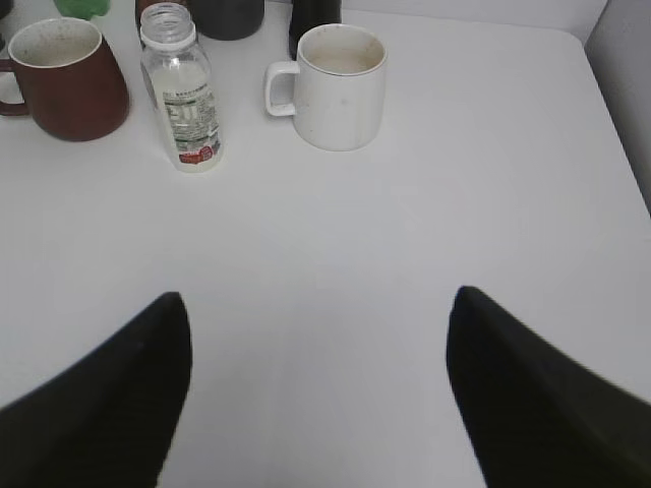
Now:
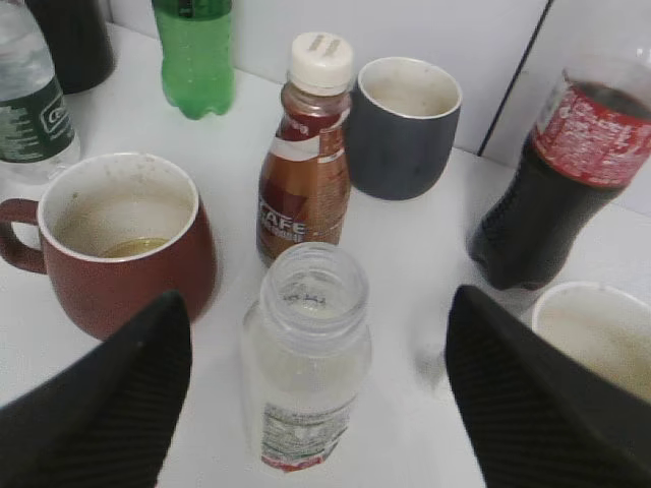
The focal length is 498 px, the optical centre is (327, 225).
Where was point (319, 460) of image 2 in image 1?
[211, 150]
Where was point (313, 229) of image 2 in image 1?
hidden
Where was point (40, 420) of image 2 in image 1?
on the gripper
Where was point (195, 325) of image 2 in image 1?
[125, 124]
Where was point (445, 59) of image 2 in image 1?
out of view
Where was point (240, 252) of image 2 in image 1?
[141, 85]
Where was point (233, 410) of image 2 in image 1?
[160, 153]
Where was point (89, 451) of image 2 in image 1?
on the gripper
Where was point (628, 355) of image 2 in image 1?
[364, 63]
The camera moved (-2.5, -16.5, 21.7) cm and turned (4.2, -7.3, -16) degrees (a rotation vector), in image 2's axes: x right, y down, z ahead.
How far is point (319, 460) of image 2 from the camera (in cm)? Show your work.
Match in image 1: (211, 150)
Lens distortion: small
Without the rotation = (211, 150) rotated by (-4.2, 7.3, 16) degrees = (296, 168)
Parallax in y = 168 - 460 = -292 px
Pixels from centre = 168 - 225 = -57 px
Depth = (focal length · move down - pixels from centre · move ahead) / parallax = (498 · (-16.5) - (-57) · 21.7) / (-292) = (-8217 - (-1236.9)) / (-292) = -6980.1 / (-292) = 23.9 cm
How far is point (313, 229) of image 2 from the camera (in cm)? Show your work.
Match in image 1: hidden, so can't triangulate
Depth ≈ 29.7 cm
